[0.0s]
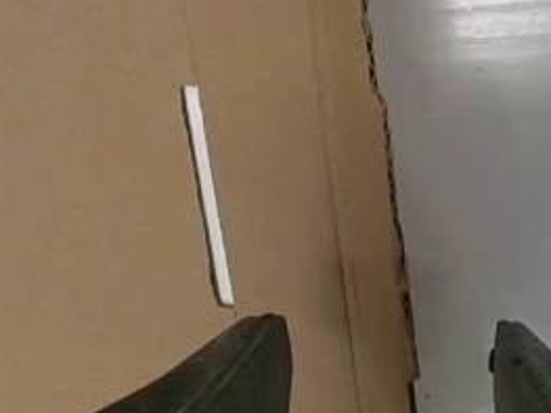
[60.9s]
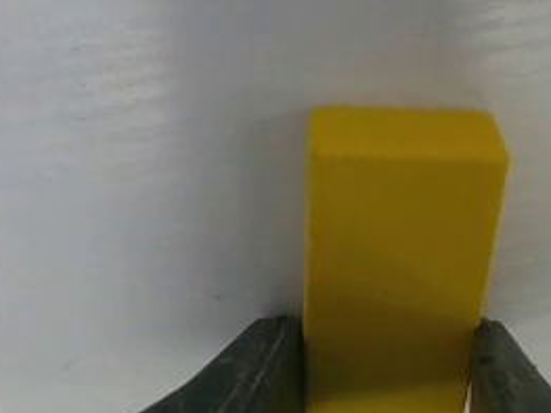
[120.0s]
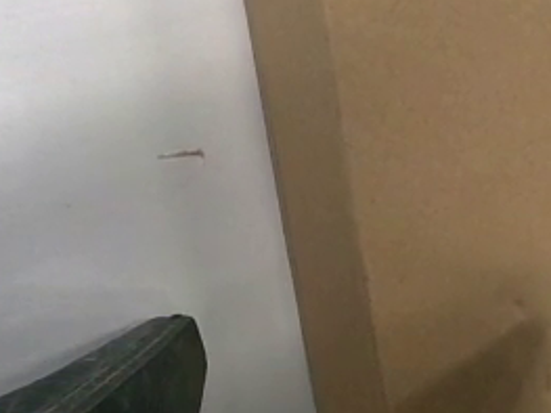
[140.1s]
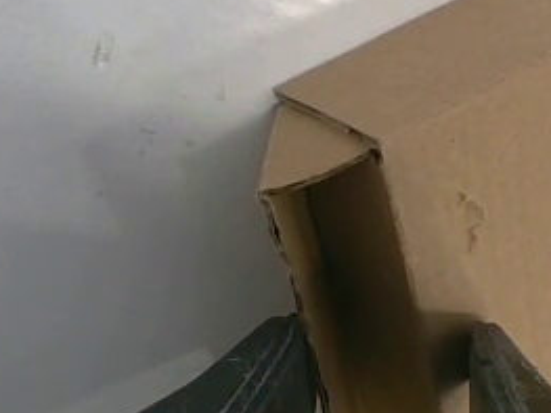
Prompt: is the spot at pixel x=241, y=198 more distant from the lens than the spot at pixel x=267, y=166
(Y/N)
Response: Y.

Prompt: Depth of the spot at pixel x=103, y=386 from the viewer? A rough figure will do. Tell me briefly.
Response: Approximately 0.14 m.

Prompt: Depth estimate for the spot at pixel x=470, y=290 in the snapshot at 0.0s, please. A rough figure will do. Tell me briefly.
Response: That's 0.17 m.

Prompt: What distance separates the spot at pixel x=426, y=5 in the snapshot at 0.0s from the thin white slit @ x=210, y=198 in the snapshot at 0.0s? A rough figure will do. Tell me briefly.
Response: Straight line: 0.06 m.

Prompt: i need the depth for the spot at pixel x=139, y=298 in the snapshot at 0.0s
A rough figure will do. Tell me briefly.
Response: 0.20 m.

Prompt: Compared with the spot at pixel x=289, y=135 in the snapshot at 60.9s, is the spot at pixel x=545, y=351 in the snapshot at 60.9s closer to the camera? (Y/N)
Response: N.

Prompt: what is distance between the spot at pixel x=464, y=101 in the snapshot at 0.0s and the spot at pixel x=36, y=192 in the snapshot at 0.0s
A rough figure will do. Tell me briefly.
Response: It's about 0.10 m.

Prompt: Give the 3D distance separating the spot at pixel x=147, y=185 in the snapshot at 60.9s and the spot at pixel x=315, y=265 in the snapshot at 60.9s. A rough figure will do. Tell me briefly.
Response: approx 0.03 m

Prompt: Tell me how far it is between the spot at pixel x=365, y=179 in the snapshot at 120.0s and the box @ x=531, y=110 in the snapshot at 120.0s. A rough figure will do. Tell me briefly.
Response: 0.04 m

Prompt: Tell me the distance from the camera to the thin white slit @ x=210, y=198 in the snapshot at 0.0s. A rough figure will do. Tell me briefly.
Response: About 0.19 m.

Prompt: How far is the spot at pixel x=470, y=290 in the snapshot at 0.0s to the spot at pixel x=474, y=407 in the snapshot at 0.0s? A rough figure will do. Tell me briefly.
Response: Around 0.03 m.

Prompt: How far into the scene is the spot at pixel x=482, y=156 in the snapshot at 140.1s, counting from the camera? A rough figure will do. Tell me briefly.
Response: 0.13 m or so.

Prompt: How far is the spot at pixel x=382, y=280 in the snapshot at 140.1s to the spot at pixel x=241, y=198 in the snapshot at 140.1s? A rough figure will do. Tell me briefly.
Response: My estimate is 0.03 m.

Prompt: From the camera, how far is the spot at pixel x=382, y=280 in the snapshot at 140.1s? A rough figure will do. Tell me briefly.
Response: Looks like 0.13 m.

